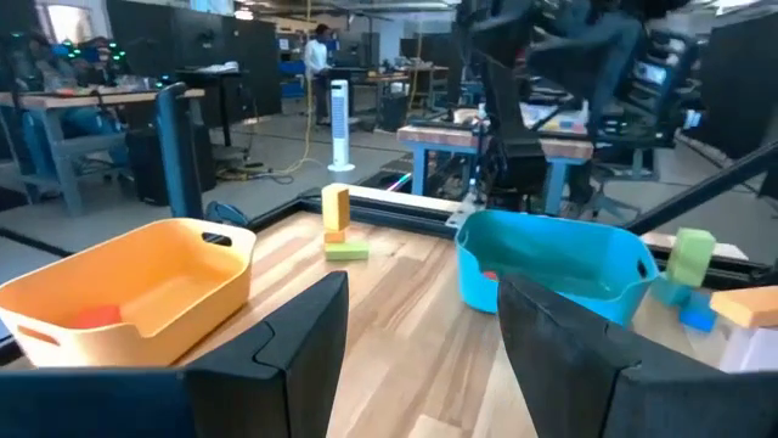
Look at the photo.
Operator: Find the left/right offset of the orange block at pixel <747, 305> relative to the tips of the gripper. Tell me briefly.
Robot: Probably 25.3 centimetres to the right.
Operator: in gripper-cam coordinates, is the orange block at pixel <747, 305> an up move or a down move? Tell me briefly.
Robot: Down, toward the orange block at pixel <747, 305>.
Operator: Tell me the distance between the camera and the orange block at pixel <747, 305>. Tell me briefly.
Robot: Somewhere near 28.9 centimetres.
